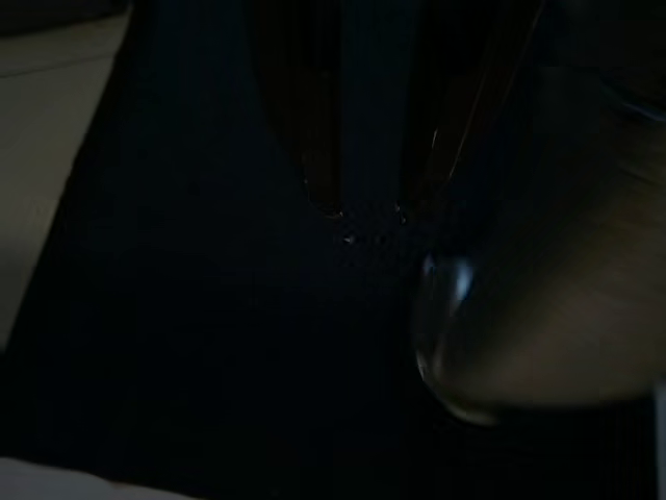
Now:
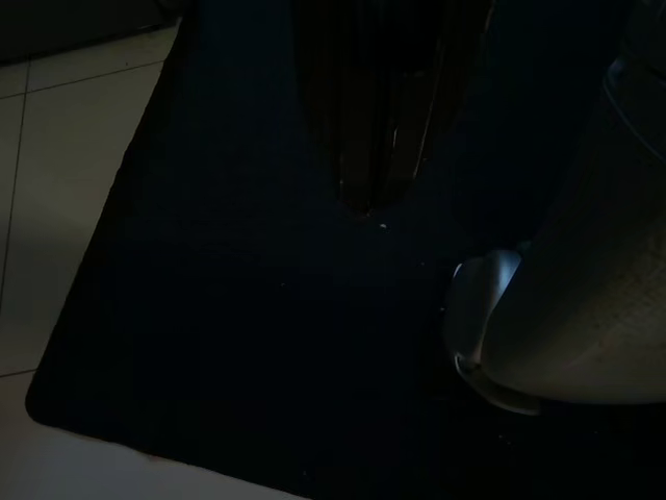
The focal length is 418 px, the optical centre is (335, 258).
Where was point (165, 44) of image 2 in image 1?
[115, 35]
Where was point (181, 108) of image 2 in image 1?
[135, 110]
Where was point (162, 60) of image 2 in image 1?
[113, 54]
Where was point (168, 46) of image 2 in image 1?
[118, 38]
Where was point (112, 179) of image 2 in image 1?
[62, 186]
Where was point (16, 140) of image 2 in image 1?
out of view
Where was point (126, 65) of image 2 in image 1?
[71, 57]
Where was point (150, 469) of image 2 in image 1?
[115, 493]
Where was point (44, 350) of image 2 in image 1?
out of view
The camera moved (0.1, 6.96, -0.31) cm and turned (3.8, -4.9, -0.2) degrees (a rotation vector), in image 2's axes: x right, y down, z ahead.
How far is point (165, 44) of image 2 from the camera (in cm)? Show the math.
Match in image 1: (115, 35)
Lens distortion: small
Corrected for the turn = (115, 35) rotated by (-3.8, 4.9, 0.2) degrees = (165, 77)
Parallax in y = 77 - 44 = 33 px
Pixels from centre = 77 - 258 = -181 px
Depth = (focal length × move down - pixels from centre × move ahead) / parallax = (418 × 6.96 - (-181) × (-0.31)) / 33 = (2909.28 - 56.11) / 33 = 2853.17 / 33 = 86.5 cm
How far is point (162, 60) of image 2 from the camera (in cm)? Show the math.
Match in image 1: (113, 54)
Lens distortion: small
Corrected for the turn = (113, 54) rotated by (-3.8, 4.9, 0.2) degrees = (163, 94)
Parallax in y = 94 - 60 = 34 px
Pixels from centre = 94 - 258 = -164 px
Depth = (focal length × move down - pixels from centre × move ahead) / parallax = (418 × 6.96 - (-164) × (-0.31)) / 34 = (2909.28 - 50.84) / 34 = 2858.44 / 34 = 84.1 cm
